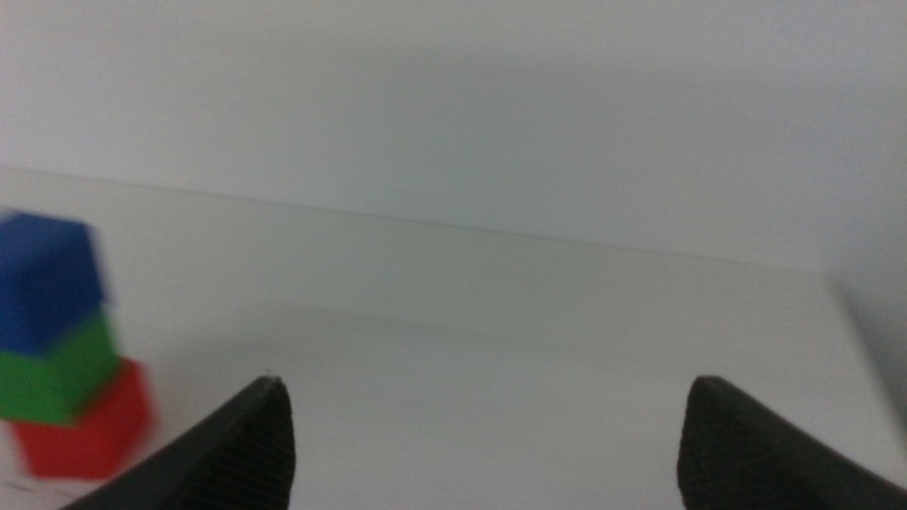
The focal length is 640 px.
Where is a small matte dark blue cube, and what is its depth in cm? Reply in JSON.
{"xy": [51, 292], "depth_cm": 31.9}
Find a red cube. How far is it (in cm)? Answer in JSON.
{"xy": [82, 451], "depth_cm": 35.7}
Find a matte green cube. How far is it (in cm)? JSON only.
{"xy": [51, 383], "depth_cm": 32.8}
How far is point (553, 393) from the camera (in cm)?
44.1
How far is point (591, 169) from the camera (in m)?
0.600
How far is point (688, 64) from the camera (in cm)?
53.9
